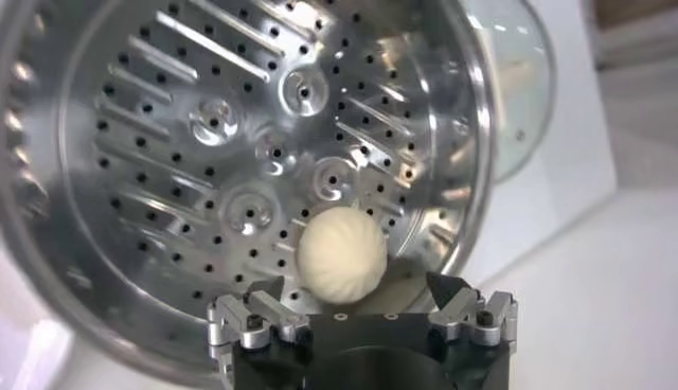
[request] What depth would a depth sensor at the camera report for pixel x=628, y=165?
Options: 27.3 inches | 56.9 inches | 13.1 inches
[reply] 27.3 inches
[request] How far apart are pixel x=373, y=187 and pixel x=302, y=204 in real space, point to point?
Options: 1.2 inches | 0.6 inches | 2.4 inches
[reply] 2.4 inches
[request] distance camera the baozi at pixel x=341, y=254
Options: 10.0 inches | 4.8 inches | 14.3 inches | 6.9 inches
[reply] 10.0 inches
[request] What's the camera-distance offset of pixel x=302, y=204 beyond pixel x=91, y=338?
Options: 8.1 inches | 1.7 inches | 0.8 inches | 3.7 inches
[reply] 3.7 inches
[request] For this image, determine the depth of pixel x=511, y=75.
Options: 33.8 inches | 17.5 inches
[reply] 17.5 inches
